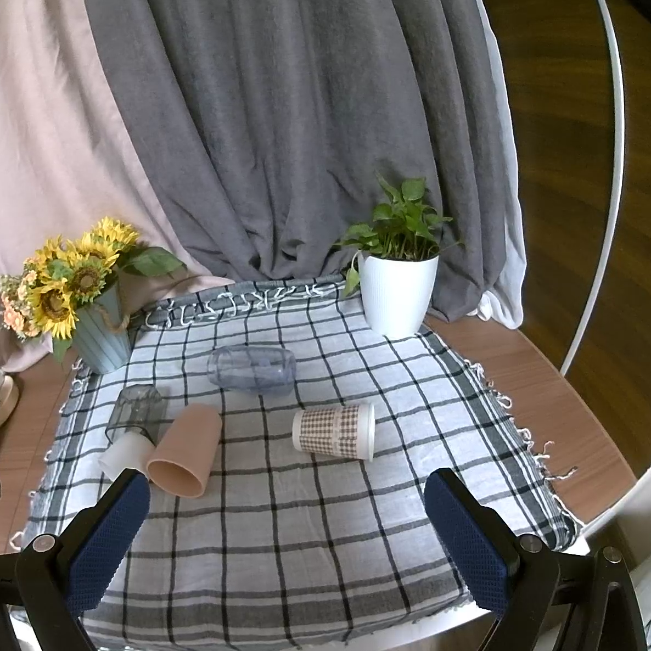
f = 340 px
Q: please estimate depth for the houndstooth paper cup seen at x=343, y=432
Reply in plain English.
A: The distance from the camera to the houndstooth paper cup seen at x=343, y=432 is 365 millimetres.
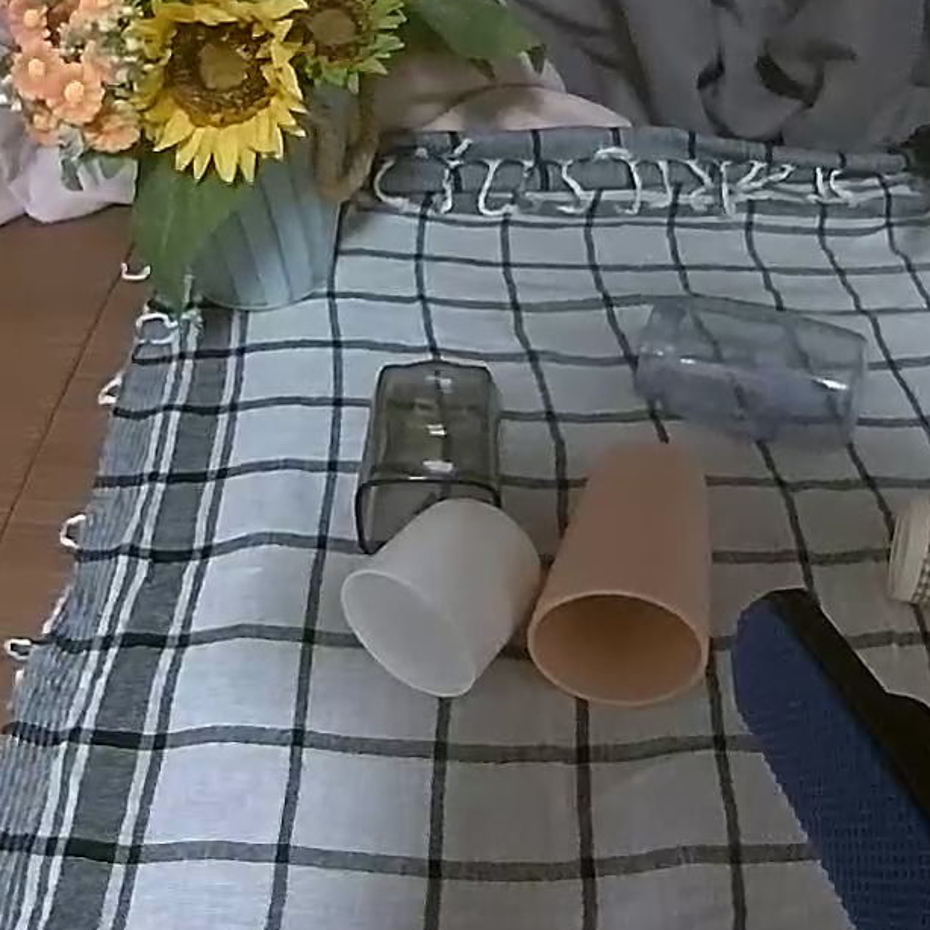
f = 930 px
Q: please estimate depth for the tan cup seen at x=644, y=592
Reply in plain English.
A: The distance from the camera to the tan cup seen at x=644, y=592 is 323 millimetres.
